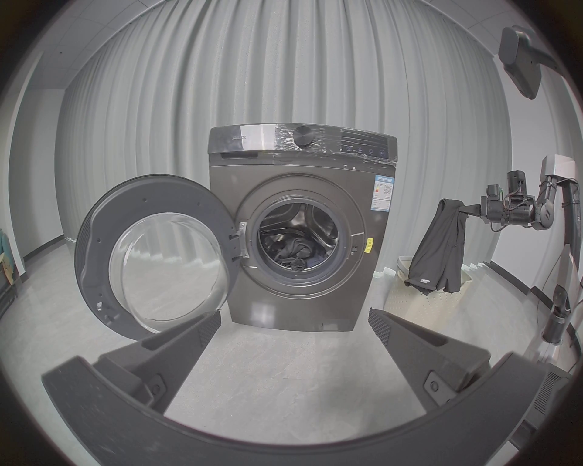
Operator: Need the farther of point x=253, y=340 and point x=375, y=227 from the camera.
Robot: point x=253, y=340
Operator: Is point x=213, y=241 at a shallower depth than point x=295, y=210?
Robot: yes
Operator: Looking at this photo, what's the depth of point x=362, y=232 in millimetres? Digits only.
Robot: 501
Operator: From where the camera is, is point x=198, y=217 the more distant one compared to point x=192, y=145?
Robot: no
